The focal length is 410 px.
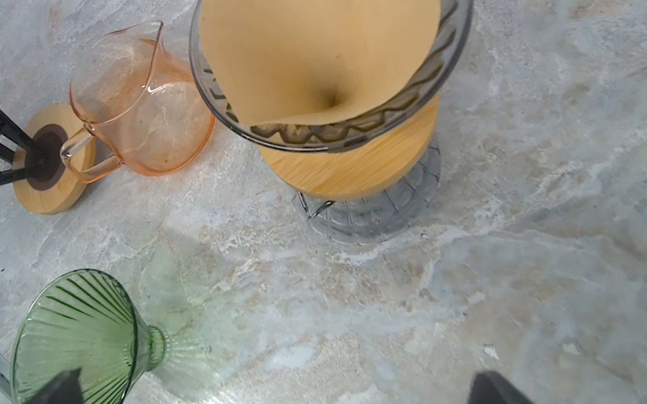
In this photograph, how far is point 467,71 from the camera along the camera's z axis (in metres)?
0.32

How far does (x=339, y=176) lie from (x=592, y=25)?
23.7 cm

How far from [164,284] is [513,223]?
0.865ft

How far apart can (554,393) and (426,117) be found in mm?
174

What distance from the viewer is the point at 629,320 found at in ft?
0.87

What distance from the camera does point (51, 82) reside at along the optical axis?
0.42 meters

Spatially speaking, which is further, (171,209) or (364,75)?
(171,209)

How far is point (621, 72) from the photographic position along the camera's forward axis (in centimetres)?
29.6

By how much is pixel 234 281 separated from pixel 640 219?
27.0cm

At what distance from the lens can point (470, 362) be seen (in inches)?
10.82

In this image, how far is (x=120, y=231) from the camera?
35.1 cm

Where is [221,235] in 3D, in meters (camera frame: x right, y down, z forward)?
(-0.086, 0.025, 0.330)

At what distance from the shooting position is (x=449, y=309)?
0.28 metres

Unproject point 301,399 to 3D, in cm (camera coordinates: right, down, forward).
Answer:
(-1.7, 12.4, 29.0)

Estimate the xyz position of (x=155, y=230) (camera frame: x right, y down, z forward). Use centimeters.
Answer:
(-14.7, 2.3, 34.4)

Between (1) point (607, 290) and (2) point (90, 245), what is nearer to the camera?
(1) point (607, 290)

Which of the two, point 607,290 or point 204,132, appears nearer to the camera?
point 607,290

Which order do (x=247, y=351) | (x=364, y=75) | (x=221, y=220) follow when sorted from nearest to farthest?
(x=364, y=75) < (x=247, y=351) < (x=221, y=220)

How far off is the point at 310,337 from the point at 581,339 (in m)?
0.16

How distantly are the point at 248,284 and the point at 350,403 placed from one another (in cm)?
10.4

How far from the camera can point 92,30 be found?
0.42 metres

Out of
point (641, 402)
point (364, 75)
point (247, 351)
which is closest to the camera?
point (364, 75)

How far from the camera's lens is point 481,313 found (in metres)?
0.28
